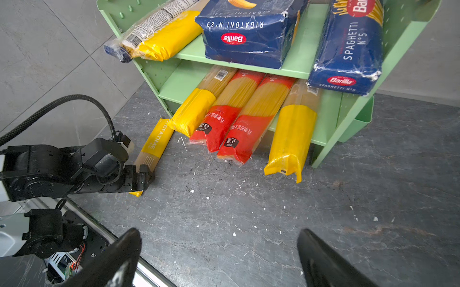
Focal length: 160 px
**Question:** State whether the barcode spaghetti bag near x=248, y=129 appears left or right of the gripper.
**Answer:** The answer is right.

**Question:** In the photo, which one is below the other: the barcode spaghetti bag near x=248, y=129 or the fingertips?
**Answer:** In the photo, the fingertips are below the barcode spaghetti bag near x=248, y=129.

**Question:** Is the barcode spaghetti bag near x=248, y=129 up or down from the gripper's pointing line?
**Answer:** The gripper should go down.

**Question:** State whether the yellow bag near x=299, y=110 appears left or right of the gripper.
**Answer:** The answer is right.

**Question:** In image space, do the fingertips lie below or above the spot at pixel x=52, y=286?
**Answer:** In the picture, the fingertips are above the spot at pixel x=52, y=286.

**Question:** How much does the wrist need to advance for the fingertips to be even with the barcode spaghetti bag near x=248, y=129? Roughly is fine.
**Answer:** Around 26 centimeters to go.

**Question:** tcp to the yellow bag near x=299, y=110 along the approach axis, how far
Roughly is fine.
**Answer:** Roughly 28 centimeters.

